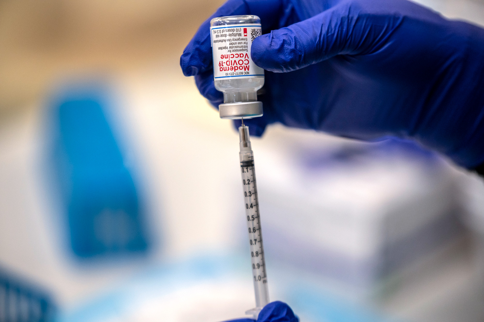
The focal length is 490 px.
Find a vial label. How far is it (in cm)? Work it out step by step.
Location: (234, 51)
Opposite edges: (233, 24), (235, 77)
Size in the image = sqrt((235 - 233)^2 + (77 - 24)^2) = 53 px
Physical size ≈ 2.4 cm
Distance from the camera = focal length * physical size / size in the image = 490 * 2.4 / 53 = 22.2 cm
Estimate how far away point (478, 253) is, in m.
0.334
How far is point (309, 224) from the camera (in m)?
0.359
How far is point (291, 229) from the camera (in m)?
0.366
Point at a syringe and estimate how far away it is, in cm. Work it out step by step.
Location: (253, 222)
Opposite edges: (243, 120), (256, 319)
Size in the image = sqrt((256 - 243)^2 + (319 - 120)^2) = 199 px
Physical size ≈ 10.1 cm
Distance from the camera = focal length * physical size / size in the image = 490 * 10.1 / 199 = 24.9 cm
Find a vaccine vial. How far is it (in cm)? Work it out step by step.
Location: (236, 65)
Opposite edges: (232, 16), (241, 118)
Size in the image = sqrt((241 - 232)^2 + (118 - 16)^2) = 102 px
Physical size ≈ 4.7 cm
Distance from the camera = focal length * physical size / size in the image = 490 * 4.7 / 102 = 22.6 cm
